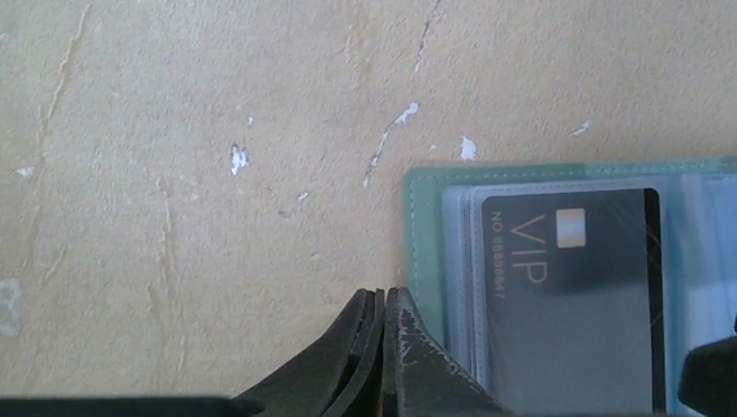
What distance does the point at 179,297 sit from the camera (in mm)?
177

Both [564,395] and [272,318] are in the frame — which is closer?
[564,395]

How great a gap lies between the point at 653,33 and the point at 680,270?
0.076 metres

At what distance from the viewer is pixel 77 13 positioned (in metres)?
0.177

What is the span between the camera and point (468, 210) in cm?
15.4

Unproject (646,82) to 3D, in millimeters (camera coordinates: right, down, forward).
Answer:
(89, -40, 172)

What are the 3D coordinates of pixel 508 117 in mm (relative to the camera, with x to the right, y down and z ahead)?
(44, -29, 173)

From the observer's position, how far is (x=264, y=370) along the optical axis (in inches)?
6.96

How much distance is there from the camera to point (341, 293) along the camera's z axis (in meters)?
0.176

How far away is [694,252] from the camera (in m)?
0.161

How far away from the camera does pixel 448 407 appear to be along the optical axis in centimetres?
7.3

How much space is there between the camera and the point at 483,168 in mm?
172

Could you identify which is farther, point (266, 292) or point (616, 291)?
point (266, 292)

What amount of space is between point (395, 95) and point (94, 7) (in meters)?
0.096

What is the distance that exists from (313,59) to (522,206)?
7.9 centimetres

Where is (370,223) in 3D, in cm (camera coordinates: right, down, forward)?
(0.1, 0.5, 17.5)

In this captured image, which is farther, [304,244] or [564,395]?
[304,244]

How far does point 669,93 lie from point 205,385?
6.83 inches

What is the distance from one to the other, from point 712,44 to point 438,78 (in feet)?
0.296

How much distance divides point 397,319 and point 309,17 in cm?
10.5

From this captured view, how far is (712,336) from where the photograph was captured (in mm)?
160
